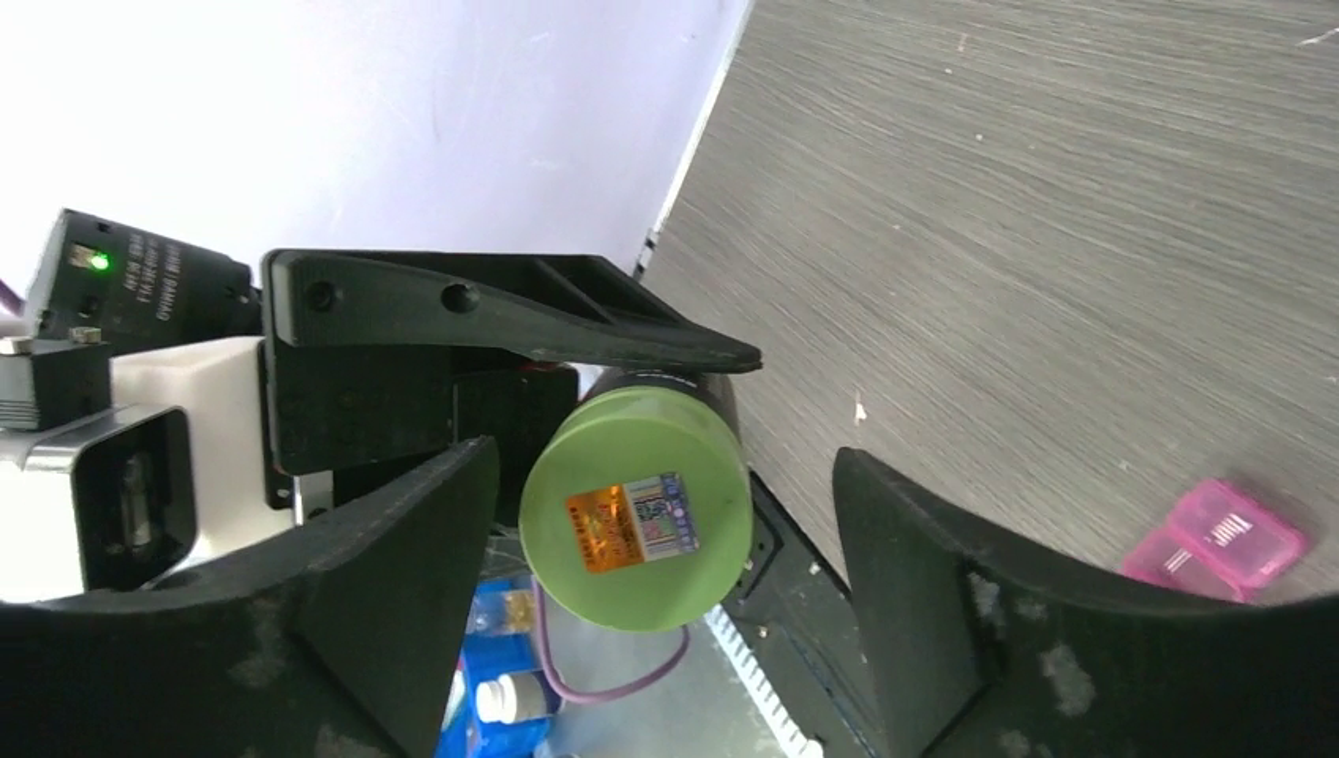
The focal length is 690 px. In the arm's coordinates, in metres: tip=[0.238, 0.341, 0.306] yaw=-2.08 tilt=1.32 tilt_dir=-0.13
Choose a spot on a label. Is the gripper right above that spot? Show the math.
Label: at (629, 517)
Where the gripper would land: (659, 458)
Error right in the picture ~ 0.001 m
Error up in the picture ~ -0.013 m
Picture right, in the arm's axes = (cos(yaw), sin(yaw)) = (cos(-2.08), sin(-2.08)) = (-0.487, -0.873)
Picture up, in the arm's axes = (-sin(yaw), cos(yaw)) = (0.873, -0.487)
Move = error right * picture right + error up * picture up = 0.001 * (-0.487, -0.873) + (-0.013) * (0.873, -0.487) = (-0.012, 0.005) m
Goal = tip + move = (0.238, 0.341) + (-0.012, 0.005) = (0.226, 0.346) m
Distance to move = sqrt((-0.012)**2 + 0.005**2) = 0.013 m
Lined up (within 0.02 m)? 0.013 < 0.02, so yes
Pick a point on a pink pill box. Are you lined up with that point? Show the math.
Pink pill box: at (1224, 545)
Where the gripper would land: (659, 458)
Error right in the picture ~ 0.019 m
Error up in the picture ~ -0.018 m
Picture right, in the arm's axes = (cos(yaw), sin(yaw)) = (cos(-2.08), sin(-2.08)) = (-0.487, -0.873)
Picture up, in the arm's axes = (-sin(yaw), cos(yaw)) = (0.873, -0.487)
Move = error right * picture right + error up * picture up = 0.019 * (-0.487, -0.873) + (-0.018) * (0.873, -0.487) = (-0.025, -0.008) m
Goal = tip + move = (0.238, 0.341) + (-0.025, -0.008) = (0.213, 0.333) m
Distance to move = sqrt((-0.025)**2 + (-0.008)**2) = 0.026 m
Lined up (within 0.02 m)? 0.026 >= 0.02, so no
